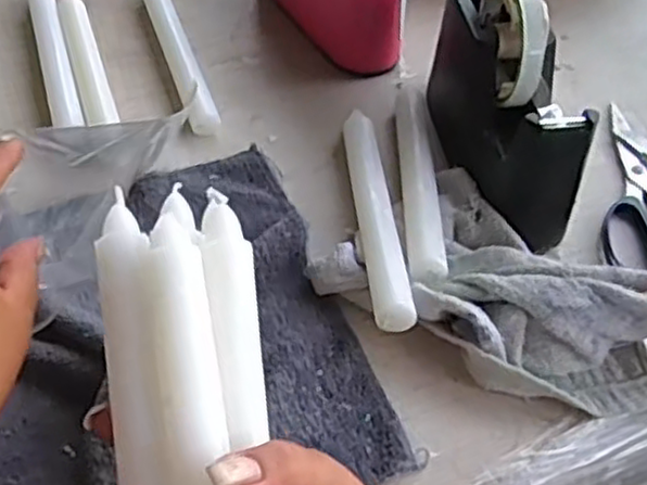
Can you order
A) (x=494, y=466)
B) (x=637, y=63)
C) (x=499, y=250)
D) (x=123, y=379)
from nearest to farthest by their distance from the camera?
(x=123, y=379)
(x=494, y=466)
(x=499, y=250)
(x=637, y=63)

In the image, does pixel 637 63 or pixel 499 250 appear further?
pixel 637 63

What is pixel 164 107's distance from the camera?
0.567m

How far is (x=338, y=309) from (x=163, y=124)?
19.8 centimetres

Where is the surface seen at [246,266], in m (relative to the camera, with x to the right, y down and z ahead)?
(-0.032, 0.010, 0.324)

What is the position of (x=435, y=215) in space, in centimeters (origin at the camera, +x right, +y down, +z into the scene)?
(7.0, -1.8, 48.2)

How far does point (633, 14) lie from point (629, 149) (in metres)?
0.208

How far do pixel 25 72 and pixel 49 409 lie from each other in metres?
0.300

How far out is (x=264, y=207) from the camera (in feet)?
1.688

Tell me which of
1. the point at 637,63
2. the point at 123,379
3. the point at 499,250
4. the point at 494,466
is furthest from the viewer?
the point at 637,63

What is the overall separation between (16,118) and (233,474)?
1.261 feet

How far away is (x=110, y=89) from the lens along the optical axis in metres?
0.574

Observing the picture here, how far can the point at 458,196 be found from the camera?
0.499 meters

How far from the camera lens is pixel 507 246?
18.02 inches

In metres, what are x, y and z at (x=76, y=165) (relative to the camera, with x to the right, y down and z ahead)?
(-0.169, -0.053, 0.519)

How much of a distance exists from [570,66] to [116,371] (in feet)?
1.609

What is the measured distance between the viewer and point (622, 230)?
0.514 metres

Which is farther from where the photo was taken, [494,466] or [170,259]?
[494,466]

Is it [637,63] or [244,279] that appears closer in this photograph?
[244,279]

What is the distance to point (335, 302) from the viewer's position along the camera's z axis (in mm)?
466

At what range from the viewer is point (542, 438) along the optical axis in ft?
1.371

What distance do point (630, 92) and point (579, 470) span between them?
0.331 metres

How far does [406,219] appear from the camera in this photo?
487 mm
